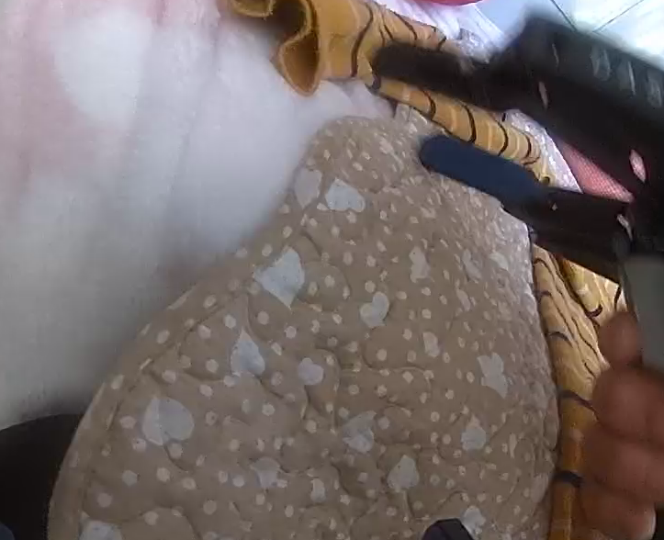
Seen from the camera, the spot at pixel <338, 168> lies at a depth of 20 cm.
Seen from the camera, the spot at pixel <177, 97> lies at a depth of 17 cm.
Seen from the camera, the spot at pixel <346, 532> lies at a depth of 18 cm.
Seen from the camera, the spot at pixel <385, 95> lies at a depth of 31 cm.
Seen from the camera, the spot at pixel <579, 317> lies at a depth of 39 cm.
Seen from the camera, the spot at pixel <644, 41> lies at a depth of 193 cm.
